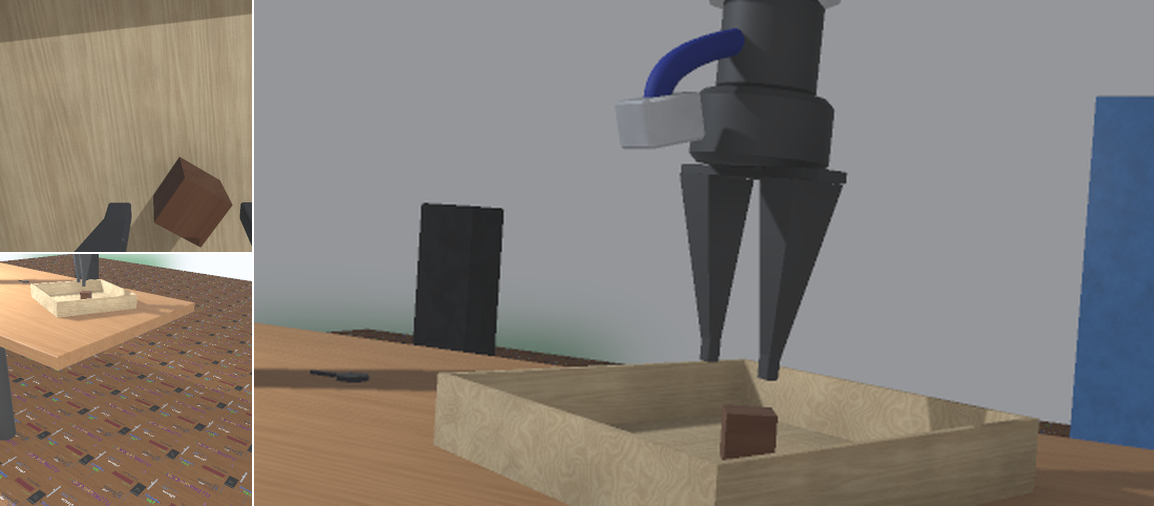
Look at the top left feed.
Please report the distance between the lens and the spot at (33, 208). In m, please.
Somewhere near 0.186 metres.
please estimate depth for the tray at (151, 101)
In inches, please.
That's 6.5 inches.
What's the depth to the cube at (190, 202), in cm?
It's roughly 14.8 centimetres from the lens.
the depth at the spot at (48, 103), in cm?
Looks like 16.9 centimetres.
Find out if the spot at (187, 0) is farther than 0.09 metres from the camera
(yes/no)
yes
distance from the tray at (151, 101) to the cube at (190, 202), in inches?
Close to 2.2 inches.
